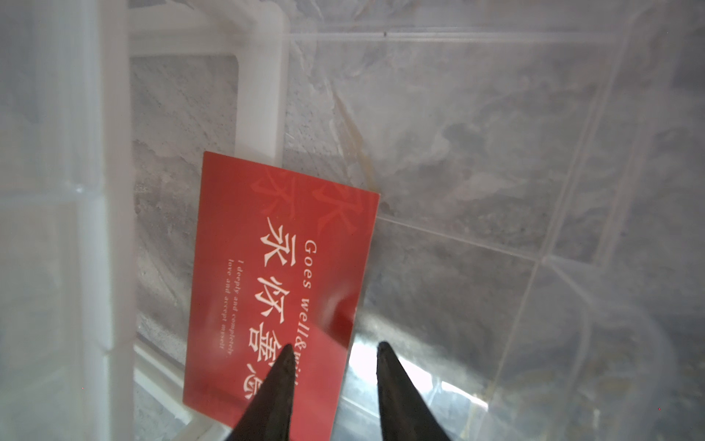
- Say whether the red postcard @ (274, 267) is less than 1.1 inches from the pincer tips. Return a boolean.
- False
